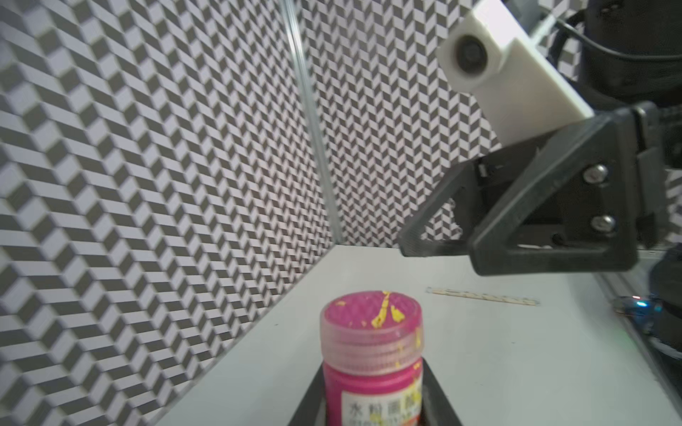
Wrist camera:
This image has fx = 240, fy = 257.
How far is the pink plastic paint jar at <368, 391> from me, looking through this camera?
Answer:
approximately 0.067 meters
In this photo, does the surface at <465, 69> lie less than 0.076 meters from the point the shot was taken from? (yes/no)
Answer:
no
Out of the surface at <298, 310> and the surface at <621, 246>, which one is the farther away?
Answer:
the surface at <298, 310>
